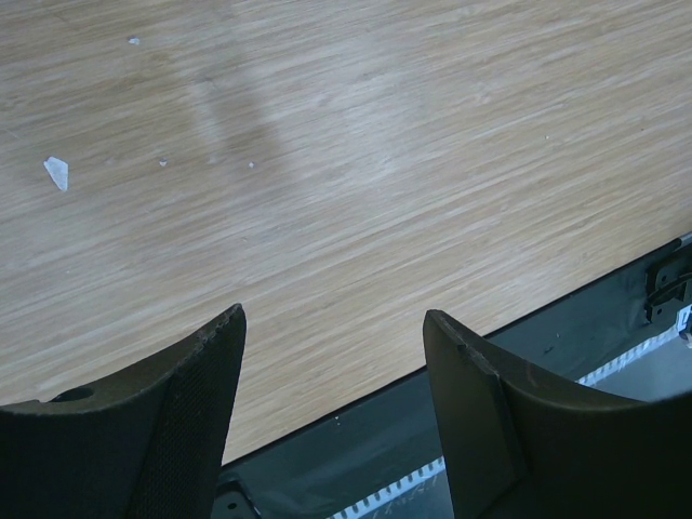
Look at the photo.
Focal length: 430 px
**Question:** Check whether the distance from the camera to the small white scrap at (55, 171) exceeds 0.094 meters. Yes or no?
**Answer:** yes

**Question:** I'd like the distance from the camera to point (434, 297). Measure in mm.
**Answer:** 317

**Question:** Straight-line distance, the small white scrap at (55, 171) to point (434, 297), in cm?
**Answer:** 24.5

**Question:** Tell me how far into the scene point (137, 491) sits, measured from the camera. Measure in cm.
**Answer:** 6.9

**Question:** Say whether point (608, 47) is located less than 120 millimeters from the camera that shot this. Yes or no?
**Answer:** no

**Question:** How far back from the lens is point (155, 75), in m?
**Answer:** 0.199

